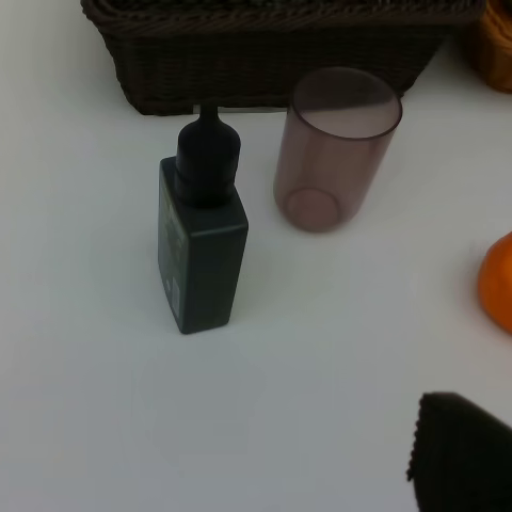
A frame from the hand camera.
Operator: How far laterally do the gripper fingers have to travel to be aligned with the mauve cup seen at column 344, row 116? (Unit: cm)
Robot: Right 10.0 cm
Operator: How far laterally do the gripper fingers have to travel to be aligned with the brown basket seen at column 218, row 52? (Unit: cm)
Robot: Right 2.3 cm
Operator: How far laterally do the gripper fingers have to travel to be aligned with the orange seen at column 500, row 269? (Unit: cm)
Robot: Right 19.3 cm
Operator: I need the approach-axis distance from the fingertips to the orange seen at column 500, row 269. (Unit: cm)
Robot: 26.6 cm
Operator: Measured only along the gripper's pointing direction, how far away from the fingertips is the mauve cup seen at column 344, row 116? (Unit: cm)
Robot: 31.4 cm
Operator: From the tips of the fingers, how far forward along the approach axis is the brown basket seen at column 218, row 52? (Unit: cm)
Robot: 38.7 cm
